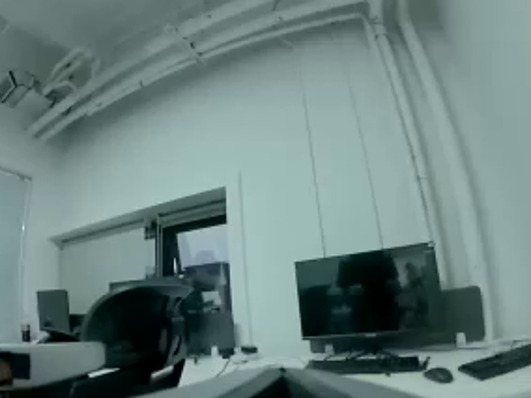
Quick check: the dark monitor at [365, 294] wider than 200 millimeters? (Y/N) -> Y.
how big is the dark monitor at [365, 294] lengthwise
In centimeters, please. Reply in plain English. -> The actual length of the dark monitor at [365, 294] is close to 59.7 centimeters.
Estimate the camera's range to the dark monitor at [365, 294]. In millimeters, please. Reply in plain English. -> Relative to the camera, the dark monitor at [365, 294] sits at a depth of 1173 millimeters.
